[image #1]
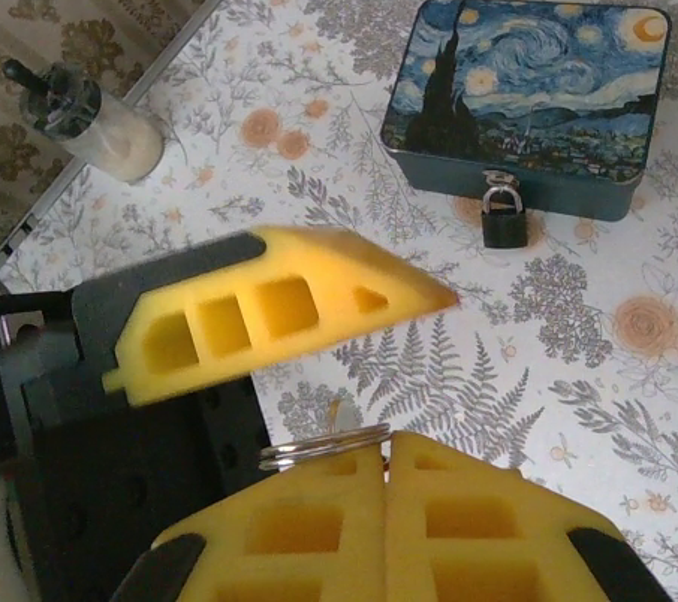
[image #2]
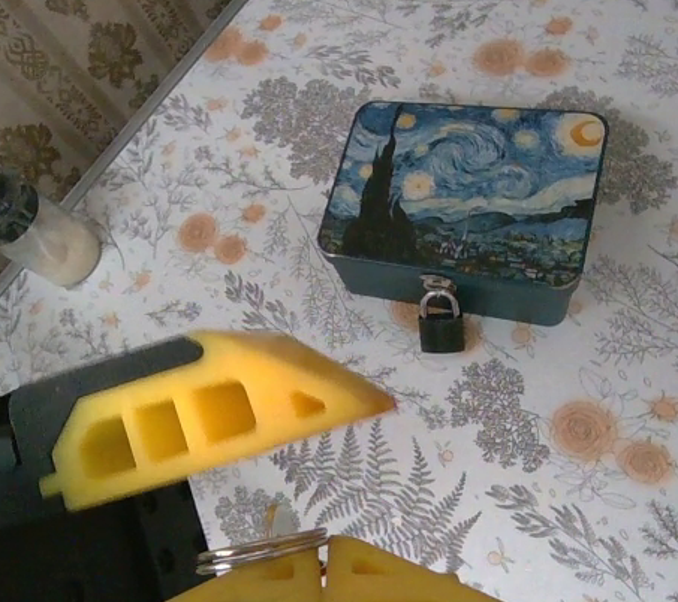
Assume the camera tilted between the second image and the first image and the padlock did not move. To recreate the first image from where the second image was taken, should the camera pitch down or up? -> Down
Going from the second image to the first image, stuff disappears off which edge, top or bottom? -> Top
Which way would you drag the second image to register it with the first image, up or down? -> Up
